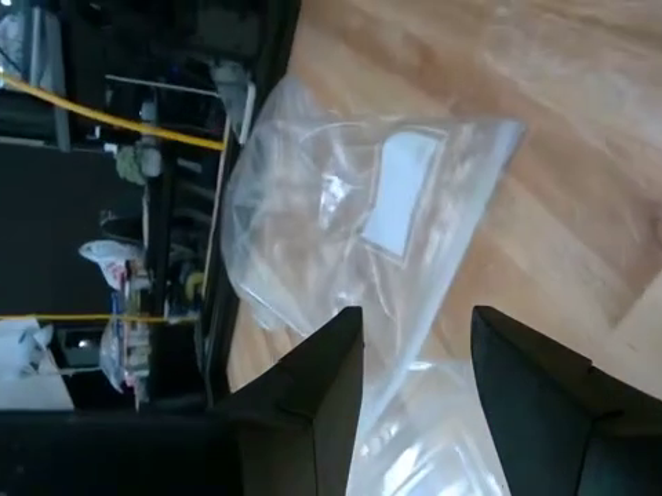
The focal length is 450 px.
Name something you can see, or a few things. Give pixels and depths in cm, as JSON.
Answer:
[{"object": "bag", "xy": [360, 207], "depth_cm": 23.7}]

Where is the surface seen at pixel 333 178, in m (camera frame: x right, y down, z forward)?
(0.002, -0.042, 0.269)

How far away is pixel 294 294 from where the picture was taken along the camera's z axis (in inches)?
12.62

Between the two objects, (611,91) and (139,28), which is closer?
(611,91)

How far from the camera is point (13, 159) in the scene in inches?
109.11

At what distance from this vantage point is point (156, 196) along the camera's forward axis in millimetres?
1735

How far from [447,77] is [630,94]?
0.077 m

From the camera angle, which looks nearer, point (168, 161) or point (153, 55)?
point (153, 55)

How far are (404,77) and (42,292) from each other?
3.504m

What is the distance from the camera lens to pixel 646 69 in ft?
0.339

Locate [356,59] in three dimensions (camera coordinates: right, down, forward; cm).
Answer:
(1.4, -10.2, 24.2)

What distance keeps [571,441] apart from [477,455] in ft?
0.357

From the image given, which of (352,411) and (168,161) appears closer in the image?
(352,411)

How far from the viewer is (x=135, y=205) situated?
8.576 ft

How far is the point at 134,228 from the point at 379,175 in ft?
9.265

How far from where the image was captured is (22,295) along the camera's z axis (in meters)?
3.051

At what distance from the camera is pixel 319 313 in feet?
0.925

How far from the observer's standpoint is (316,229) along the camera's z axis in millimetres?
289
